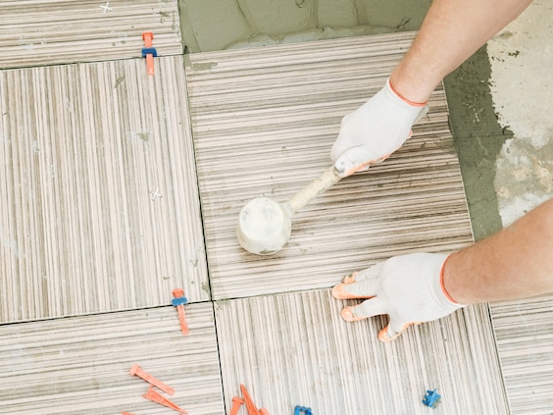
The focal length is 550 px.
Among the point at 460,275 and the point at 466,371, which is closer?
the point at 460,275

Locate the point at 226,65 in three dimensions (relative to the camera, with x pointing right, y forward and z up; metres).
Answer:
(-0.12, 1.35, 0.35)

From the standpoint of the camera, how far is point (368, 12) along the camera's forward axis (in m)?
1.41

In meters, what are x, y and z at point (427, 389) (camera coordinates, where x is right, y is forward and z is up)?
(0.33, 1.23, -0.40)

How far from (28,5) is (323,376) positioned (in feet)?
3.70

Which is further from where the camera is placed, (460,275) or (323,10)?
(323,10)

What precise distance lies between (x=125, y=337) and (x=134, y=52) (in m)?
0.68

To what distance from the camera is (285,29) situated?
1.39 m

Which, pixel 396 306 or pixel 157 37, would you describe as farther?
pixel 157 37

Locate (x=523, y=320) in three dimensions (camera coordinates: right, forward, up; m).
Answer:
(0.56, 1.27, -0.26)

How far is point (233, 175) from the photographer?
1291 millimetres

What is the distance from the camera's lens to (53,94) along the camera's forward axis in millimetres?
1318

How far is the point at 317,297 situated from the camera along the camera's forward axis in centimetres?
125

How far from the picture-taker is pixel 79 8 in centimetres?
136

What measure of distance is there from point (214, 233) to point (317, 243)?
236mm

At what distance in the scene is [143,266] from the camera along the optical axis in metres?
1.24

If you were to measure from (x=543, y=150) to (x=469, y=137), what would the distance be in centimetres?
18

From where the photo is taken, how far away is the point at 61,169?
4.20 feet

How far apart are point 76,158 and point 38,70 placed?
243 mm

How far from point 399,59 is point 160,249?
0.74 metres

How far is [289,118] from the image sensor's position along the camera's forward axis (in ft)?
4.36
